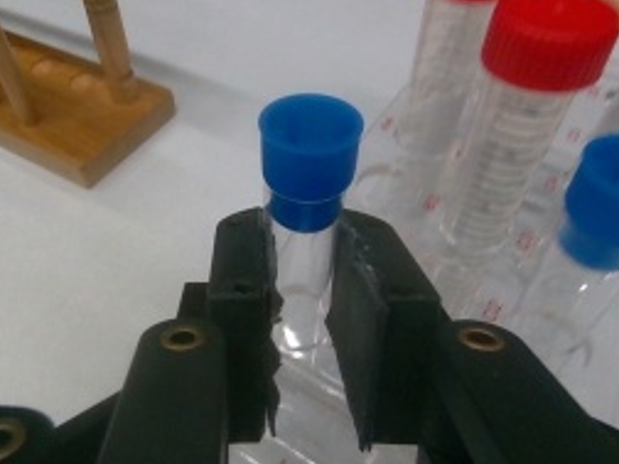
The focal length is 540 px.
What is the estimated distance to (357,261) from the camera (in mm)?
87

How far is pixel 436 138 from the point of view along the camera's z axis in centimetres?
15.3

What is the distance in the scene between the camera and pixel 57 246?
0.709ft

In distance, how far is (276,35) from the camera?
33.2 centimetres

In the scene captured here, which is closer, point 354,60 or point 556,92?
point 556,92

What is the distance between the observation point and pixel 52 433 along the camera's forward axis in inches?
2.19

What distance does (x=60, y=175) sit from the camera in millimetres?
243

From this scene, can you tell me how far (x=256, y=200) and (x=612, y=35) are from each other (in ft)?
0.54

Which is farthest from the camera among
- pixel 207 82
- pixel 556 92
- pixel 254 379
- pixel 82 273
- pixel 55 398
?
pixel 207 82

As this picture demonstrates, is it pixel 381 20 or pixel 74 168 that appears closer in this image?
pixel 74 168

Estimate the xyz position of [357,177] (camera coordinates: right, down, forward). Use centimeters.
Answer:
(1.3, -1.5, 15.3)

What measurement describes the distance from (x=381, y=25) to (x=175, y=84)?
138 mm

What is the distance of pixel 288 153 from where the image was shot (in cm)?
6.6

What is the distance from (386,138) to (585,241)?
78 millimetres

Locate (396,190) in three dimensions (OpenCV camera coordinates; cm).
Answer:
(2.3, -1.1, 15.0)

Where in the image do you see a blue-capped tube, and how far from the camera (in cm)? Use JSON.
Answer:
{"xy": [305, 197], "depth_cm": 7.1}

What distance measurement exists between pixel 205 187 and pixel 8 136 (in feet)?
0.33

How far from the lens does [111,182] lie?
242 millimetres
